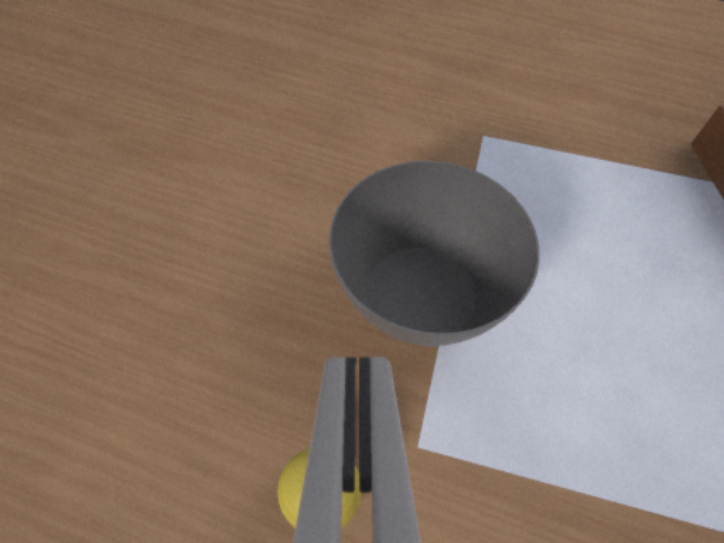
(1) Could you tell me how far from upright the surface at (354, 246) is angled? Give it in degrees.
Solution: 22 degrees
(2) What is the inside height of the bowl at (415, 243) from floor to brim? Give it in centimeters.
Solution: 5.7 centimetres
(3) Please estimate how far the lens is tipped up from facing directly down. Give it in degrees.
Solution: 31 degrees
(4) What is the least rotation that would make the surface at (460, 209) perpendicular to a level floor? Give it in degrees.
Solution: 21 degrees
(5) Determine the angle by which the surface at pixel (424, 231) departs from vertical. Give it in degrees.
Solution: 27 degrees
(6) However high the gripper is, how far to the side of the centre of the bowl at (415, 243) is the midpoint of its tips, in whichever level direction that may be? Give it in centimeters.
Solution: 12.3 centimetres
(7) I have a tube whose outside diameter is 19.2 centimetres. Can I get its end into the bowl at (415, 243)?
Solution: no
